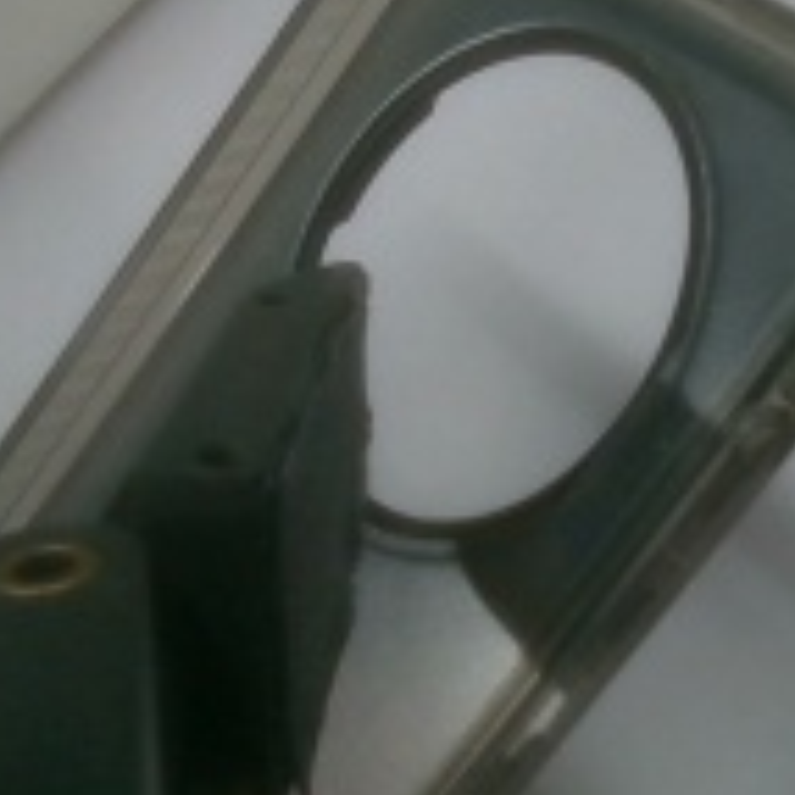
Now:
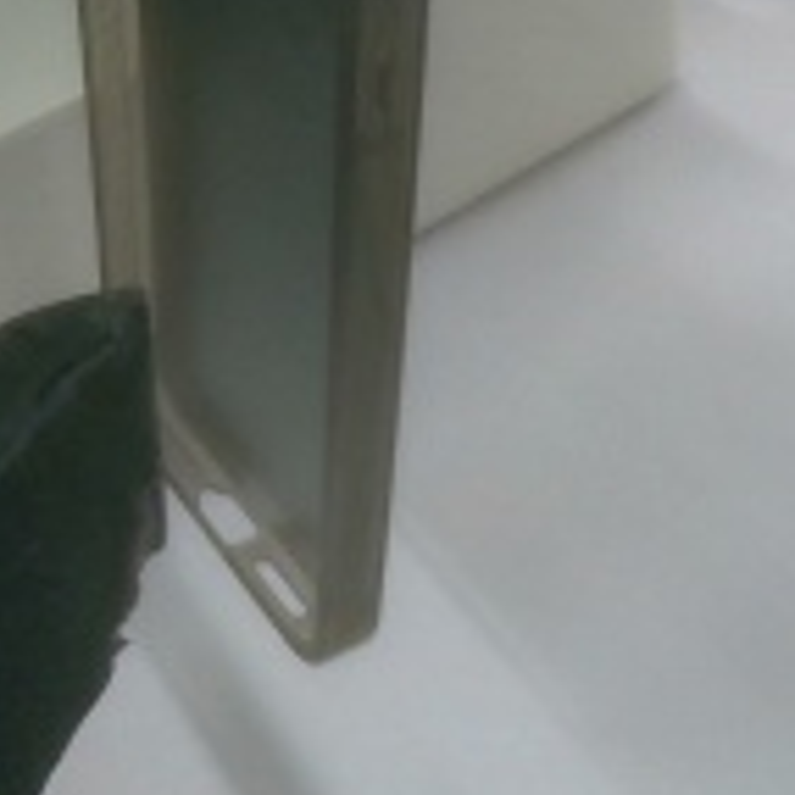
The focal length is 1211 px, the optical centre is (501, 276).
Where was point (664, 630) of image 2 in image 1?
[620, 252]
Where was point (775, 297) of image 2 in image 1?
out of view
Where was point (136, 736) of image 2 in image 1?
hidden
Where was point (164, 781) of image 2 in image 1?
hidden
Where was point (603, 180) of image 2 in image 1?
out of view
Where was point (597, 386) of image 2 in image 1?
out of view
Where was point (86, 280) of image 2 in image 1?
out of view
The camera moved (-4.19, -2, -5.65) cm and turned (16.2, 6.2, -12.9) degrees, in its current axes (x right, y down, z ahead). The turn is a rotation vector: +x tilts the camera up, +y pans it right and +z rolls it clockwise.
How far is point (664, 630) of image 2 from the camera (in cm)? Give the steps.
In image 1: (620, 252)
Lens distortion: small
Without the rotation = (620, 252) rotated by (-16.2, -6.2, 12.9) degrees = (454, 612)
Disparity in x = 454 - 664 = -210 px
Pixels from centre = 454 - 501 = -47 px
Depth = (focal length * move right - pixels from centre * move ahead) / disparity = (1211 * (-4.19) - (-47) * (-5.65)) / (-210) = (-5074.09 - 265.55) / (-210) = -5339.64 / (-210) = 25.4 cm
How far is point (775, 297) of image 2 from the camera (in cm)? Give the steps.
In image 1: out of view, so can't triangulate
Depth ≈ 31.8 cm
